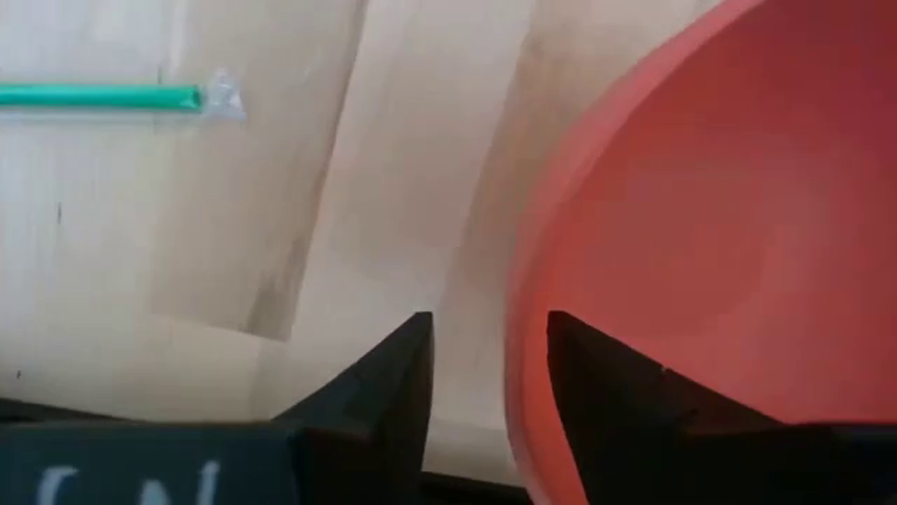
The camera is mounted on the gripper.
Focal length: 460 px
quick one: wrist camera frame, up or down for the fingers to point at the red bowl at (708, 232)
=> up
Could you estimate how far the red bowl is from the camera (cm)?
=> 14.1cm
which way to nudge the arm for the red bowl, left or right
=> right
